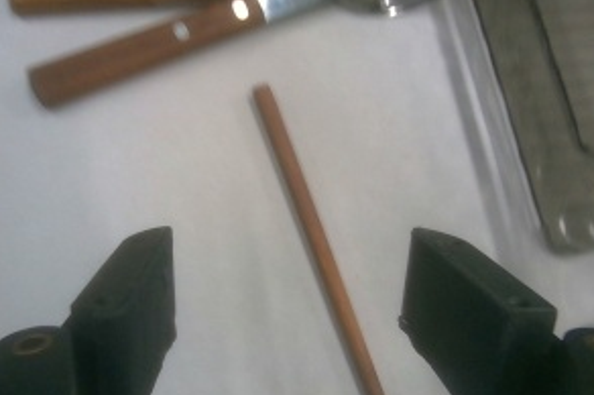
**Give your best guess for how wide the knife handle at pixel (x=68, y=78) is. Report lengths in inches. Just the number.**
0.6

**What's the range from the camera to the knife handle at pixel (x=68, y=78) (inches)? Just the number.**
6.7

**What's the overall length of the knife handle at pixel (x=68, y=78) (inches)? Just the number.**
3.8

